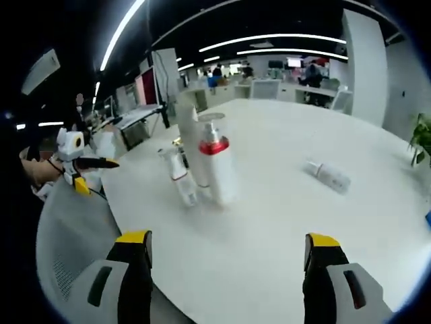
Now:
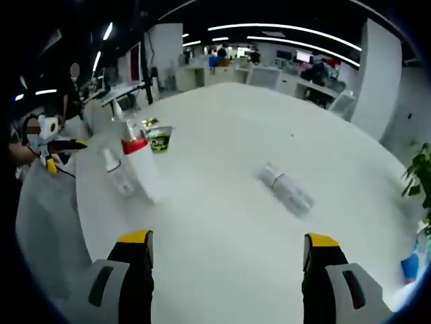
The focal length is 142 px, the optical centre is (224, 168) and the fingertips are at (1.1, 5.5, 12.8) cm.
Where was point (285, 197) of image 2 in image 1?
[329, 181]
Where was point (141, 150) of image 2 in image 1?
[223, 151]
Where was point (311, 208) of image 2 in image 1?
[349, 185]
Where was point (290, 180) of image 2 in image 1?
[329, 167]
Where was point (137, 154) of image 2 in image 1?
[220, 155]
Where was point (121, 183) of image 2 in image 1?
[187, 192]
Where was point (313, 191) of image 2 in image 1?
[348, 171]
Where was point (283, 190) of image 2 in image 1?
[325, 176]
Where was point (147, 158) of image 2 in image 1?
[227, 159]
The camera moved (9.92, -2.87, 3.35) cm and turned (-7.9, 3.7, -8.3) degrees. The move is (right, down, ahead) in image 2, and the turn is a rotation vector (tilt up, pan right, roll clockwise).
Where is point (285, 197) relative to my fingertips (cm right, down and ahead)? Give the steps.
Match in image 1: (329, 181)
Lens distortion: too large to triangulate
Estimated depth ≈ 23.6 cm
Right of the camera ≈ 11.0 cm
Down from the camera ≈ 5.3 cm
From the fingertips = (right, down, depth) - fingertips = (11.0, 5.3, 23.6) - (1.1, 5.5, 12.8) = (9.9, -0.2, 10.8) cm
Would closing now pinch that exact spot? no
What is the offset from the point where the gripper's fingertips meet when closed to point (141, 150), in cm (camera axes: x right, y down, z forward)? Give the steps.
Match in image 1: (223, 151)
Lens distortion: too large to triangulate
Estimated depth ≈ 15.9 cm
Right of the camera ≈ -10.6 cm
Down from the camera ≈ -2.2 cm
From the fingertips = (right, down, depth) - fingertips = (-10.6, -2.2, 15.9) - (1.1, 5.5, 12.8) = (-11.7, -7.7, 3.1) cm
Would closing now pinch that exact spot? no
